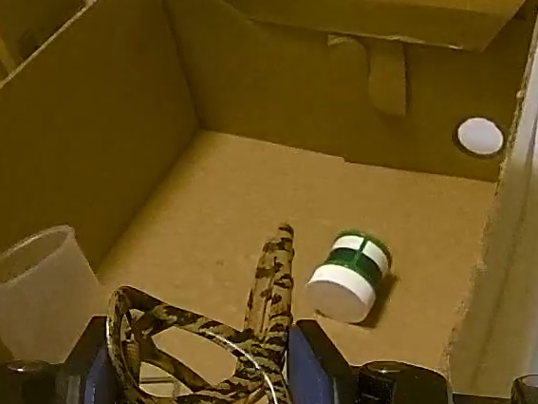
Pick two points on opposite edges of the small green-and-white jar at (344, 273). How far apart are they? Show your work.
Actual size ≈ 3.2 cm
Endpoints: (323, 260), (381, 298)
Size in the image = sqrt((381 - 323)^2 + (298 - 260)^2) = 69 px
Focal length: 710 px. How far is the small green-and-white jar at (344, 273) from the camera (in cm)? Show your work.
Distance = focal length * actual size / size in the image = 710 * 3.2 / 69 = 32.9 cm
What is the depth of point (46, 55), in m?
0.324
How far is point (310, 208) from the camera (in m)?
0.383
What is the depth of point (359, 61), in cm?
34.8
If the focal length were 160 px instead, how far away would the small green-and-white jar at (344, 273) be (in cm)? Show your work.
Distance = focal length * actual size / size in the image = 160 * 3.2 / 69 = 7.4 cm
